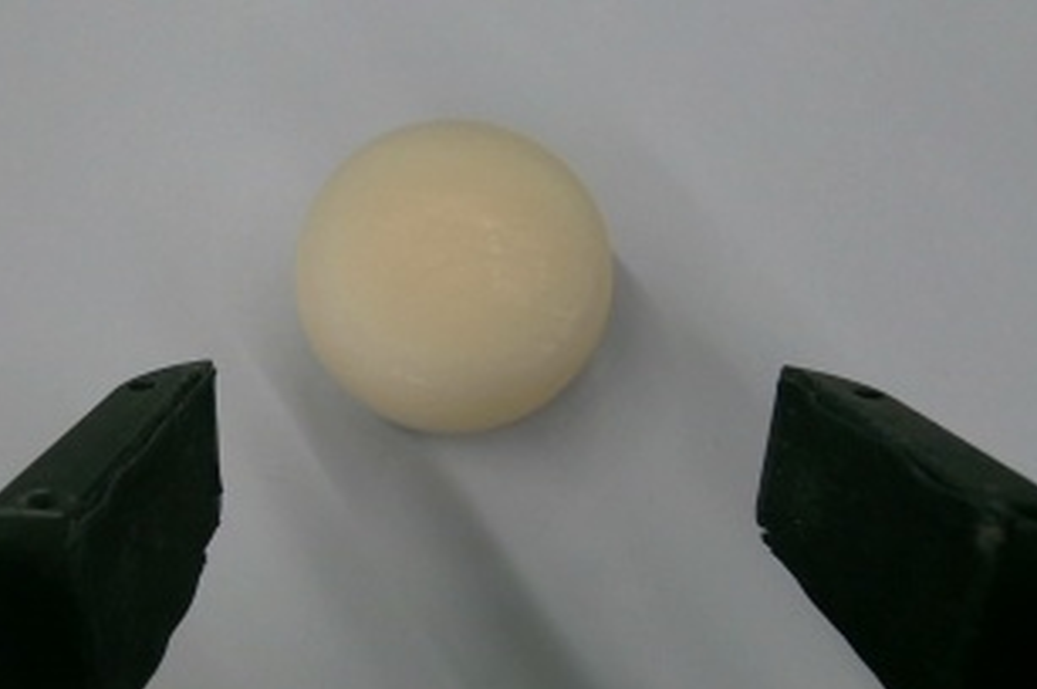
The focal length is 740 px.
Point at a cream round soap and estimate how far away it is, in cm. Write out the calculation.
Pixel: (457, 254)
Edges: (456, 123), (456, 430)
Apparent span = 430 - 123 = 307 px
Real span ~ 6.5 cm
Depth = focal length * real span / apparent span = 740 * 6.5 / 307 = 15.7 cm
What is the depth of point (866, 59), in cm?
20.3
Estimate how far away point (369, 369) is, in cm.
14.4
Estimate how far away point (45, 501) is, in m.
0.065
